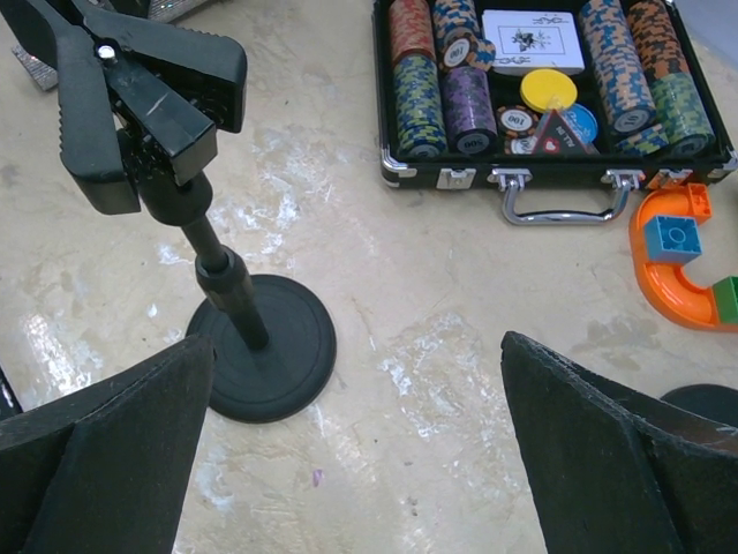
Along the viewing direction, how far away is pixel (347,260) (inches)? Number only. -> 15.8
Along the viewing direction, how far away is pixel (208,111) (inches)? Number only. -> 5.3
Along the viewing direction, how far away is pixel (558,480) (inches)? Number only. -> 4.4
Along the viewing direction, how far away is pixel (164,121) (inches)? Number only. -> 4.7
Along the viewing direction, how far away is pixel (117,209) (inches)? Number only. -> 4.9
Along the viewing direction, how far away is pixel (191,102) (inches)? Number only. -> 5.1
